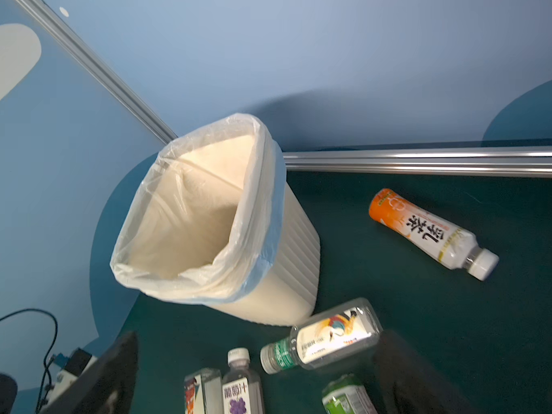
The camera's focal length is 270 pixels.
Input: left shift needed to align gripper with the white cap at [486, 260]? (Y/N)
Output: N
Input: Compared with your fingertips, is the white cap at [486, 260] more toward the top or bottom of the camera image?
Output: top
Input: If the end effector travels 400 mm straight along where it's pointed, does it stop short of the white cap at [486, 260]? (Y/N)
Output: N
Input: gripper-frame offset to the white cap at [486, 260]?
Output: right by 323 mm, down by 147 mm, forward by 240 mm
